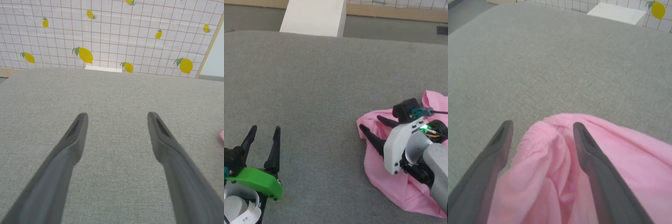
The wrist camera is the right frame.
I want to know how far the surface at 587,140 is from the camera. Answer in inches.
Somewhere near 3.7 inches.
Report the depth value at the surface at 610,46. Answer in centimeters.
Depth: 22.4 centimeters.
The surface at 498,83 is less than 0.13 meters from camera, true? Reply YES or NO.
NO
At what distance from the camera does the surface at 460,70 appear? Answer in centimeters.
About 24.0 centimeters.
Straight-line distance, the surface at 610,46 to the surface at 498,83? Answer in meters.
Close to 0.166 meters.
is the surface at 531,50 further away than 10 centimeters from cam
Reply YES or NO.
YES
